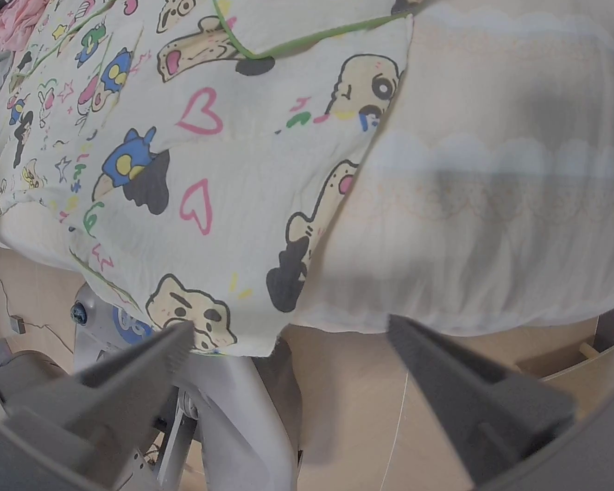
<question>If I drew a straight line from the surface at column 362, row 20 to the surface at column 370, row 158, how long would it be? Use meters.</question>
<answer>Around 0.061m</answer>
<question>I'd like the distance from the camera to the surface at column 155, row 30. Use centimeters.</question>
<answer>Around 9.9cm</answer>
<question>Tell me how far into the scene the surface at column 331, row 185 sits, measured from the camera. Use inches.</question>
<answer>Around 3.4in</answer>
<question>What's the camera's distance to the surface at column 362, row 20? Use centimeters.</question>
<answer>Around 7.2cm</answer>
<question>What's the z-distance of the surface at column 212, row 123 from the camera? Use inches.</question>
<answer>Around 3.4in</answer>
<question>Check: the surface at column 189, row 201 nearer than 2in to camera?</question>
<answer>No</answer>
